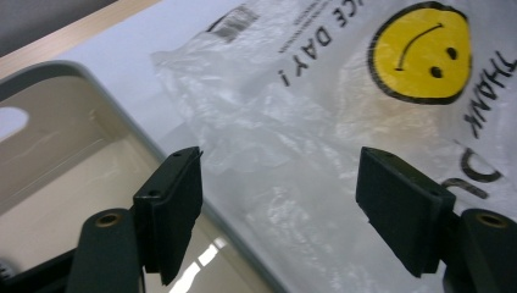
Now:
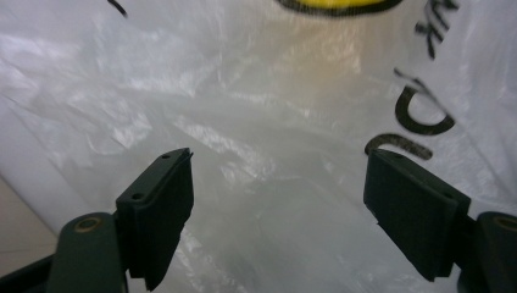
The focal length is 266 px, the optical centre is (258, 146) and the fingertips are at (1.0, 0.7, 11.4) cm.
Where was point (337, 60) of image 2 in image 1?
[421, 127]
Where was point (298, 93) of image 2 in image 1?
[393, 145]
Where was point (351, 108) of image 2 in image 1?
[430, 158]
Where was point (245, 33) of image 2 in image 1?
[360, 106]
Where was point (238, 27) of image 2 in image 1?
[356, 101]
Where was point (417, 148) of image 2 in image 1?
[477, 190]
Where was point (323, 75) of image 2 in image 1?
[409, 136]
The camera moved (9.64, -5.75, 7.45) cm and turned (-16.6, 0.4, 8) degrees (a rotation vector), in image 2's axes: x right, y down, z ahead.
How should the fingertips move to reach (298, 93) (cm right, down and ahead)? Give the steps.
Same point in image 1: (393, 145)
Lens distortion: small
With the camera's turn undone = (393, 145) rotated by (16.6, -0.4, -8) degrees = (391, 46)
Disparity in x = 391 - 298 = 93 px
Pixels from centre = 391 - 258 = 133 px
Depth = (focal length · move right - pixels from centre · move ahead) / disparity = (266 · 9.64 - 133 · 7.45) / 93 = (2564.24 - 990.85) / 93 = 1573.39 / 93 = 16.9 cm
Right of the camera = (x - centre x) · depth / focal length = (298 - 258) · 16.9 / 266 = 2.5 cm
Down from the camera = (y - centre y) · depth / focal length = (93 - 146) · 16.9 / 266 = -3.4 cm
Offset = (right, down, depth) - fingertips = (2.5, -3.4, 16.9) - (1.0, 0.7, 11.4) = (1.5, -4.1, 5.5) cm
Would closing now pinch that exact spot? no
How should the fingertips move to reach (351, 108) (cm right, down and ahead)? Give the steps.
Same point in image 1: (430, 158)
Lens distortion: small
With the camera's turn undone = (430, 158) rotated by (16.6, -0.4, -8) degrees = (429, 55)
Disparity in x = 429 - 351 = 78 px
Pixels from centre = 429 - 258 = 171 px
Depth = (focal length · move right - pixels from centre · move ahead) / disparity = (266 · 9.64 - 171 · 7.45) / 78 = (2564.24 - 1273.95) / 78 = 1290.29 / 78 = 16.5 cm
Right of the camera = (x - centre x) · depth / focal length = (351 - 258) · 16.5 / 266 = 5.8 cm
Down from the camera = (y - centre y) · depth / focal length = (108 - 146) · 16.5 / 266 = -2.4 cm
Offset = (right, down, depth) - fingertips = (5.8, -2.4, 16.5) - (1.0, 0.7, 11.4) = (4.8, -3.1, 5.1) cm
Would closing now pinch that exact spot? no
